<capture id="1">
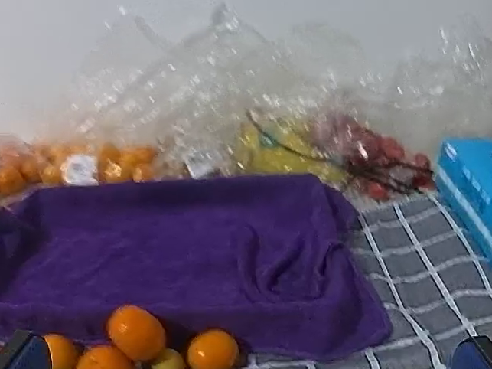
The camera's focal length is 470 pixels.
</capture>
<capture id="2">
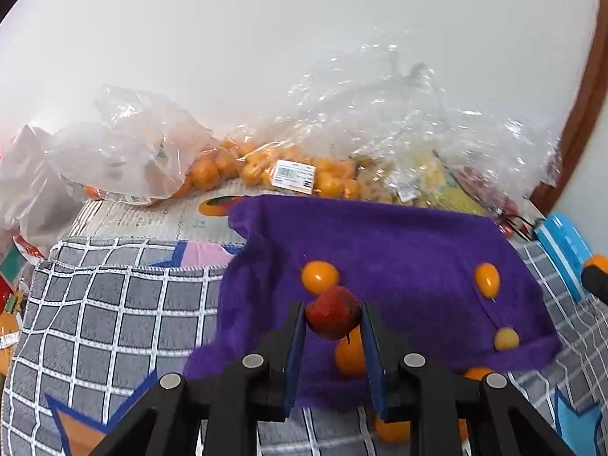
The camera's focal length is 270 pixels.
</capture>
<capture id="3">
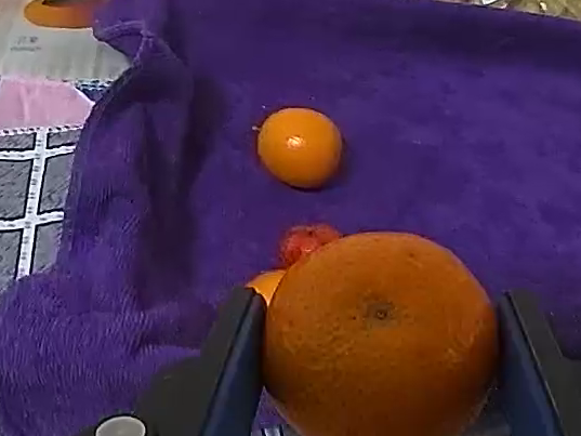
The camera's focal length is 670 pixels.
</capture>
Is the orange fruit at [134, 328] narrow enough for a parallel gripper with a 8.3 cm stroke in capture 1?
Yes
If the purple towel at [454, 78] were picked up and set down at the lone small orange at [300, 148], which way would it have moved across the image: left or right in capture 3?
Left
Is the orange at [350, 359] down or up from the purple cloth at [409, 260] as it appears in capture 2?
Down
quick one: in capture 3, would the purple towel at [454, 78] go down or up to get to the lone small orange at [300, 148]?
Down
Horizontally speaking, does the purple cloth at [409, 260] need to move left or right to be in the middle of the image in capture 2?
Left
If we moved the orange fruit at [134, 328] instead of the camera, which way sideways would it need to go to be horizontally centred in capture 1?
Right
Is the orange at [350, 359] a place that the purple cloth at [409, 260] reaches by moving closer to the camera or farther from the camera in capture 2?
Closer
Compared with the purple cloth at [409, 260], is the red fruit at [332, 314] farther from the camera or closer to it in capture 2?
Closer
